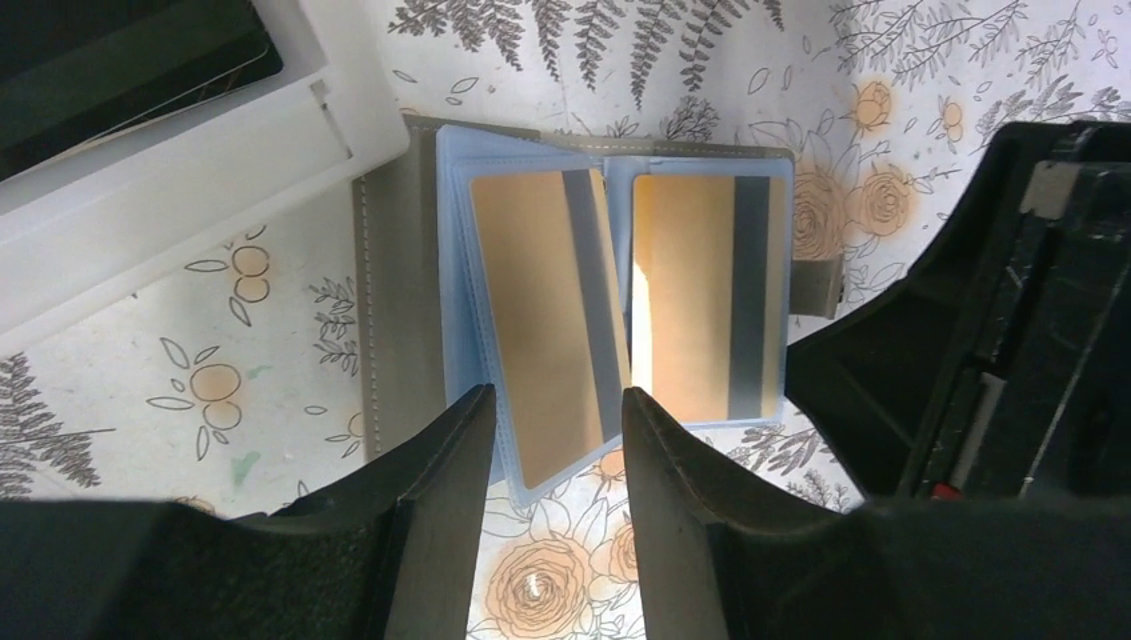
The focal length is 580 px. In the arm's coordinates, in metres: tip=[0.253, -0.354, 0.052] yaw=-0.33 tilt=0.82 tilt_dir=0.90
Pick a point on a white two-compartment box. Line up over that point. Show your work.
White two-compartment box: at (111, 214)
Spot straight below the gripper: (543, 386)
Error right in the picture ≈ -0.097 m
Error up in the picture ≈ 0.045 m
Picture right, in the arm's axes = (cos(yaw), sin(yaw)) = (cos(-0.33), sin(-0.33)) = (0.946, -0.324)
Picture up, in the arm's axes = (-sin(yaw), cos(yaw)) = (0.324, 0.946)
Move = error right × picture right + error up × picture up = -0.097 × (0.946, -0.324) + 0.045 × (0.324, 0.946) = (-0.077, 0.074) m
Goal = tip + move = (0.253, -0.354) + (-0.077, 0.074) = (0.176, -0.280) m
Length of the move = √((-0.077)² + 0.074²) = 0.107 m
Lined up already (within 0.02 m)? 0.107 ≥ 0.02, so no
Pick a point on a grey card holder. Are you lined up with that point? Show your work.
Grey card holder: at (394, 190)
Spot straight below the gripper: (543, 386)
Error right in the picture ≈ -0.038 m
Error up in the picture ≈ 0.057 m
Picture right, in the arm's axes = (cos(yaw), sin(yaw)) = (cos(-0.33), sin(-0.33)) = (0.946, -0.324)
Picture up, in the arm's axes = (-sin(yaw), cos(yaw)) = (0.324, 0.946)
Move = error right × picture right + error up × picture up = -0.038 × (0.946, -0.324) + 0.057 × (0.324, 0.946) = (-0.017, 0.066) m
Goal = tip + move = (0.253, -0.354) + (-0.017, 0.066) = (0.236, -0.288) m
Length of the move = √((-0.017)² + 0.066²) = 0.068 m
Lined up (within 0.02 m)? 0.068 ≥ 0.02, so no
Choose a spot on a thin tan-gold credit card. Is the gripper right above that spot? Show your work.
Thin tan-gold credit card: at (708, 260)
Spot straight below the gripper: (543, 386)
Error right in the picture ≈ 0.064 m
Error up in the picture ≈ 0.037 m
Picture right, in the arm's axes = (cos(yaw), sin(yaw)) = (cos(-0.33), sin(-0.33)) = (0.946, -0.324)
Picture up, in the arm's axes = (-sin(yaw), cos(yaw)) = (0.324, 0.946)
Move = error right × picture right + error up × picture up = 0.064 × (0.946, -0.324) + 0.037 × (0.324, 0.946) = (0.073, 0.014) m
Goal = tip + move = (0.253, -0.354) + (0.073, 0.014) = (0.326, -0.340) m
Length of the move = √(0.073² + 0.014²) = 0.074 m
Lined up (within 0.02 m)? 0.074 ≥ 0.02, so no
